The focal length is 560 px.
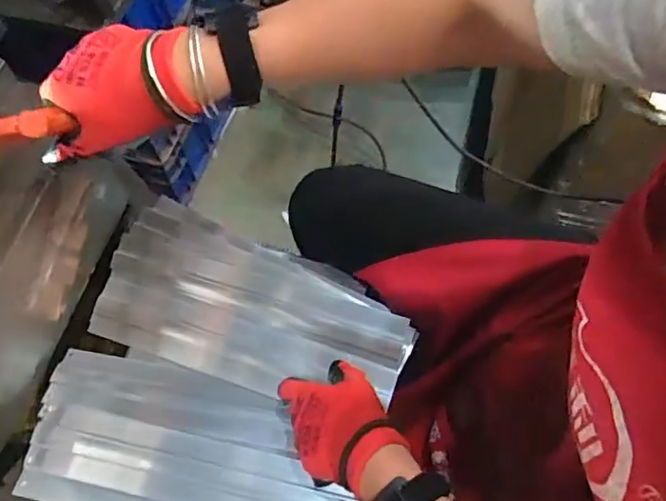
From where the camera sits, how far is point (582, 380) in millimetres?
316

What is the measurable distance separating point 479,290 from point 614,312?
23.5 cm

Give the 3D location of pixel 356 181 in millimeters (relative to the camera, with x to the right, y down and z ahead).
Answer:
(25, -75, 615)

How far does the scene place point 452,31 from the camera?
367 millimetres

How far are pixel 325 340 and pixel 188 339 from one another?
0.146 m

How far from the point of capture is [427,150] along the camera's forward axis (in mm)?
1300

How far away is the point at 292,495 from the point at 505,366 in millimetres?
222

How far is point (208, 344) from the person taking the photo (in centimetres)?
58.4

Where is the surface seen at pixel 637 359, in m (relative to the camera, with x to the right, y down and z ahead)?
(0.141, 0.050, 0.259)

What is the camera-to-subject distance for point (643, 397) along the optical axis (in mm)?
259

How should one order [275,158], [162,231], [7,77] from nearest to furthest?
[7,77]
[162,231]
[275,158]

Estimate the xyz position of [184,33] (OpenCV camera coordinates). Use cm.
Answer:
(-10.1, -14.7, 38.4)

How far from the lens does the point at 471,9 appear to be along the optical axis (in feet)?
1.168

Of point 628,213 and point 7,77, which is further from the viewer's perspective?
point 7,77

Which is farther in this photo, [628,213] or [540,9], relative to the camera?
[540,9]

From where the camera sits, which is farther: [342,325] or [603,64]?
[342,325]

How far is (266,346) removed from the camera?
57.6 centimetres

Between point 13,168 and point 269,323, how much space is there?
10.77 inches

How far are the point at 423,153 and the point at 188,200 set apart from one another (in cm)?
54.6

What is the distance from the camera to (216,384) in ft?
1.862

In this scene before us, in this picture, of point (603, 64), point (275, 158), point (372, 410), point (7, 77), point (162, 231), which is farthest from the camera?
point (275, 158)

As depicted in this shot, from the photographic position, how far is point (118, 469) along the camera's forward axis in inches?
20.44

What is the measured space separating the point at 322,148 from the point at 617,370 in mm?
1073
